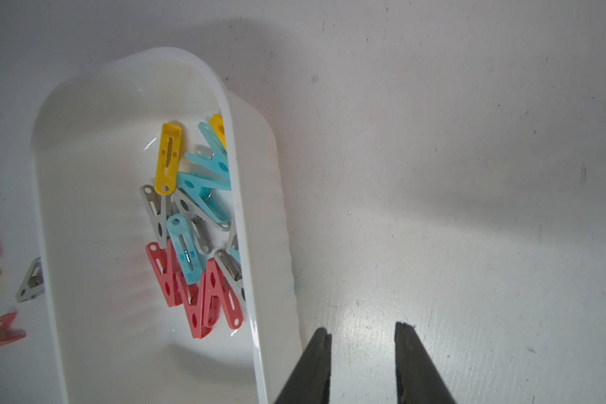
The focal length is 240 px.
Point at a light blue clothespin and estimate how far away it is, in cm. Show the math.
Position in the image: (191, 261)
Endpoints: (175, 214), (198, 281)
Size in the image = √((198 - 175)² + (281 - 214)²) = 71 px
Physical size ≈ 5.3 cm
Distance from the camera = focal length × physical size / size in the image = 240 × 5.3 / 71 = 17.9 cm
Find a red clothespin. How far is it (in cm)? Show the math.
Position in the image: (162, 258)
Endpoints: (157, 242), (179, 305)
Size in the image = √((179 - 157)² + (305 - 242)²) = 67 px
Physical size ≈ 5.3 cm
Distance from the camera = focal length × physical size / size in the image = 240 × 5.3 / 67 = 19.0 cm
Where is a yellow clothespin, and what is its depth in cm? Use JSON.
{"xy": [169, 142], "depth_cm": 19.7}
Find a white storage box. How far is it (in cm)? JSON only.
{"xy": [131, 356], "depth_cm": 19.2}
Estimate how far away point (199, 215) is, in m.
0.192
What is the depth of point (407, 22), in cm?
16.2
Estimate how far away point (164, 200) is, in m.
0.199
